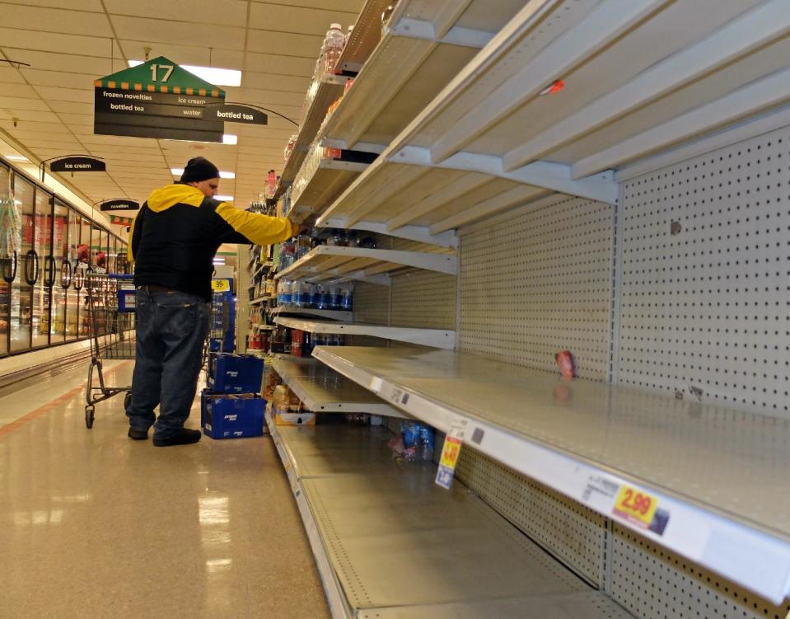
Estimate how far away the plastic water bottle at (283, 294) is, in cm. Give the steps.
Edges: (285, 280), (283, 306)
True size: about 23.2 cm
Apparent size = sqrt((285 - 283)^2 + (306 - 280)^2) = 26 px
Focal length: about 610 px
Depth = focal length * true size / apparent size = 610 * 23.2 / 26 = 544.3 cm
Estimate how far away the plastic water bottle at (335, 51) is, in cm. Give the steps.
Edges: (340, 24), (325, 71)
True size: about 24.5 cm
Apparent size = sqrt((340 - 325)^2 + (71 - 24)^2) = 49 px
Depth = focal length * true size / apparent size = 610 * 24.5 / 49 = 305.0 cm
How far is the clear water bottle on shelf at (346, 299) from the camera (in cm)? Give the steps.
Edges: (347, 283), (346, 310)
True size: about 24.4 cm
Apparent size = sqrt((347 - 346)^2 + (310 - 283)^2) = 27 px
Depth = focal length * true size / apparent size = 610 * 24.4 / 27 = 551.3 cm
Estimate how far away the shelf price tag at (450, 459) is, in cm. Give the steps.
Edges: (458, 423), (443, 488)
True size: about 12.2 cm
Apparent size = sqrt((458 - 443)^2 + (488 - 423)^2) = 67 px
Depth = focal length * true size / apparent size = 610 * 12.2 / 67 = 111.1 cm
